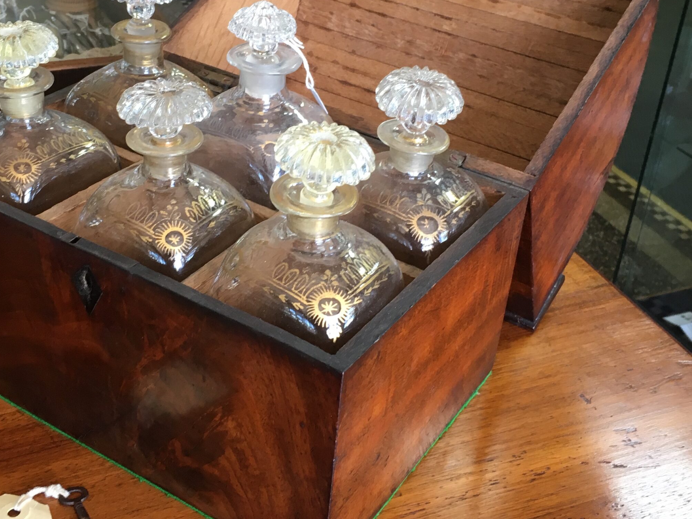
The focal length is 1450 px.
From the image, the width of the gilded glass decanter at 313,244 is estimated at 10.3 cm.
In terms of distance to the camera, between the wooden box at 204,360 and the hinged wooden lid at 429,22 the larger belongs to the hinged wooden lid.
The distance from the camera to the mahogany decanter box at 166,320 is 70.4 cm.
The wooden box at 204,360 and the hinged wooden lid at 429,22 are 50.0 cm apart.
